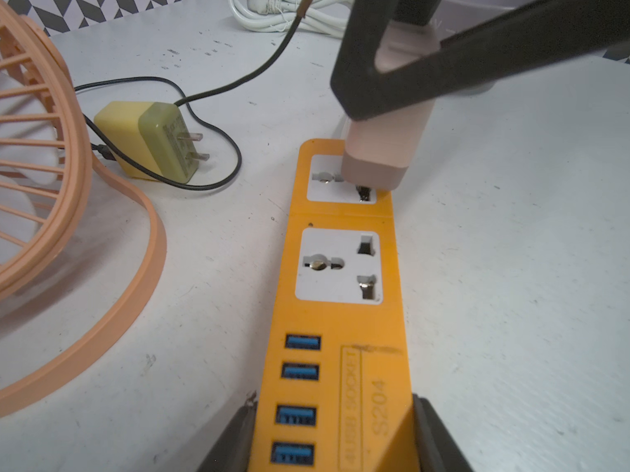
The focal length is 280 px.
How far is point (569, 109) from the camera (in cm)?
24.9
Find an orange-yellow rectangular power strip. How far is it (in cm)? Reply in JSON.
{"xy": [336, 413], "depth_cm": 9.0}
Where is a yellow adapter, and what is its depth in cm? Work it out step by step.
Pixel: (146, 130)
Opposite edges: (132, 159), (176, 106)
Size in pixels = sqrt((176 - 132)**2 + (159 - 106)**2) = 69 px
True size ~ 4.6 cm
Distance = focal length * true size / size in pixels = 280 * 4.6 / 69 = 18.7 cm
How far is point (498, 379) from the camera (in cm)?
12.2
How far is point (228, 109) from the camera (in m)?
0.26
